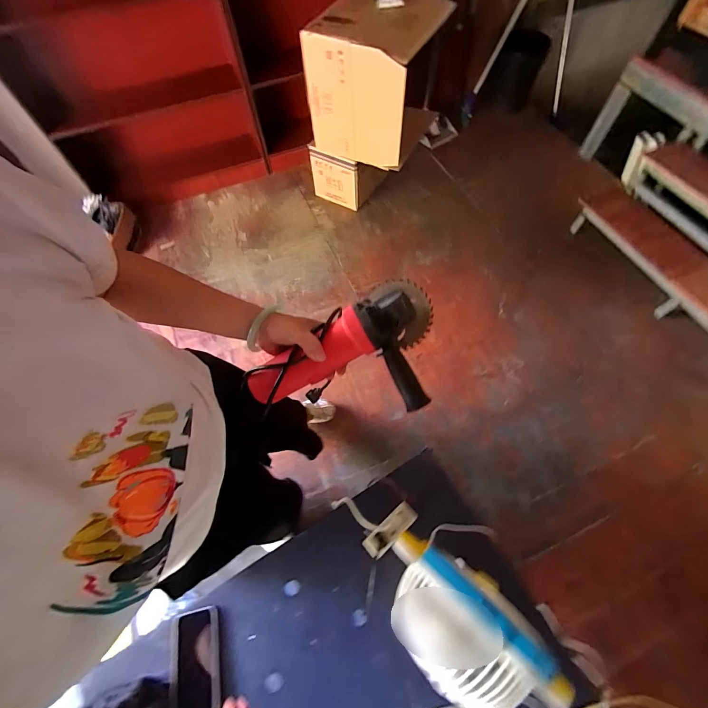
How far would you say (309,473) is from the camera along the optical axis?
133.7cm

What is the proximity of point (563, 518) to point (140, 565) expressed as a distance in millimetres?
1415

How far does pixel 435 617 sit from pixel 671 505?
1.387 meters

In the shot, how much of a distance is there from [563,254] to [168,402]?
209.3cm

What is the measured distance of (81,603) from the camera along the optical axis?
8.83 inches

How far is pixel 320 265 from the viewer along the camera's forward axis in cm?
174.3

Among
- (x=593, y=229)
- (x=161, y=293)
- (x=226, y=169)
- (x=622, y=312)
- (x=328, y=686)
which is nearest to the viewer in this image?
(x=161, y=293)

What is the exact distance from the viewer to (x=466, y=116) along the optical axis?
2.241 m

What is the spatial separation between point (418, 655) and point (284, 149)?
8.012ft

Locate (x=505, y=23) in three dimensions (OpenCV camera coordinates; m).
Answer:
(0.866, -1.888, 1.915)

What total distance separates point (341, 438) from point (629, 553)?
3.718ft

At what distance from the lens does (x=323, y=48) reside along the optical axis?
1355 mm

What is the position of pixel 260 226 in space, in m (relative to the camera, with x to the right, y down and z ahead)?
(-0.536, -0.730, 1.922)

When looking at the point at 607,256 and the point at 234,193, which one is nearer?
the point at 607,256

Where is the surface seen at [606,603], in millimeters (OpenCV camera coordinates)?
(850, 839, 1126)

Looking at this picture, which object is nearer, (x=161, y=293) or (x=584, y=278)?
(x=161, y=293)

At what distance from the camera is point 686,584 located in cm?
118.0

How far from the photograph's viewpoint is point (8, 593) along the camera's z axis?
19.1cm

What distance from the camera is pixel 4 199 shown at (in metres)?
0.192

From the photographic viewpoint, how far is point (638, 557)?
1.210m

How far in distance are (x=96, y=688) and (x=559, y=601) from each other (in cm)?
124.5

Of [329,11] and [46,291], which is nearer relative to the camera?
[46,291]

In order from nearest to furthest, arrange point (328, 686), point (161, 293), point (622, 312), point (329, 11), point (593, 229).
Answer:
point (161, 293), point (328, 686), point (329, 11), point (622, 312), point (593, 229)
